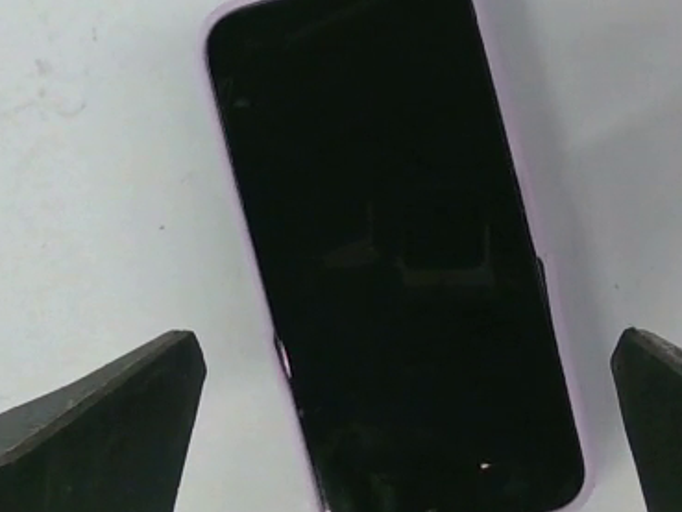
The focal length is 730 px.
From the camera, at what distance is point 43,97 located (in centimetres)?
21.8

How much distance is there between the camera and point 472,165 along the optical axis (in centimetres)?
19.0

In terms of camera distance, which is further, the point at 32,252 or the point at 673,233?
the point at 32,252

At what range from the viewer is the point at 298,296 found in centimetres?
19.9

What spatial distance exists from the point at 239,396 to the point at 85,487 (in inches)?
4.26

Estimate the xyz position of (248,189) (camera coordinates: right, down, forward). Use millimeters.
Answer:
(-25, -18, 202)

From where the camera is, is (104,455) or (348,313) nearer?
(104,455)

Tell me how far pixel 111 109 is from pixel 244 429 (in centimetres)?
9.9

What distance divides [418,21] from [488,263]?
0.219 ft

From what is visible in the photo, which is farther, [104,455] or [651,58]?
[651,58]

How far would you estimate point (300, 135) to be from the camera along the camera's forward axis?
19.8cm

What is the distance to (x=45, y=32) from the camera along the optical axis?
0.218m

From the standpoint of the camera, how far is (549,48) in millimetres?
199

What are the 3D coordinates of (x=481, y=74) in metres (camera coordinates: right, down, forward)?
(0.037, -0.048, 0.189)

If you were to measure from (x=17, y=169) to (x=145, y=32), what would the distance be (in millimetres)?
54

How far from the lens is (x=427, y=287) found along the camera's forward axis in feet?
0.632

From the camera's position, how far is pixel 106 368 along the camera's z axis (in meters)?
0.124

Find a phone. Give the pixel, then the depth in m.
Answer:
(389,241), 0.194 m
